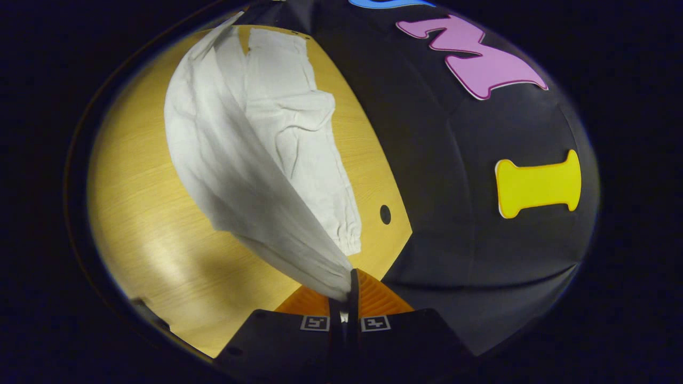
The surface at (293, 114) has a depth from the camera of 27.8 cm.
Looking at the surface at (417, 84) and the surface at (391, 222), the camera sits closer to the surface at (417, 84).
The surface at (345, 154) has a depth from the camera of 38.4 cm.
Between the surface at (460, 125) and the surface at (369, 116), the object deeper in the scene is the surface at (369, 116).
The camera sees the surface at (462, 129) at a depth of 28.7 cm.
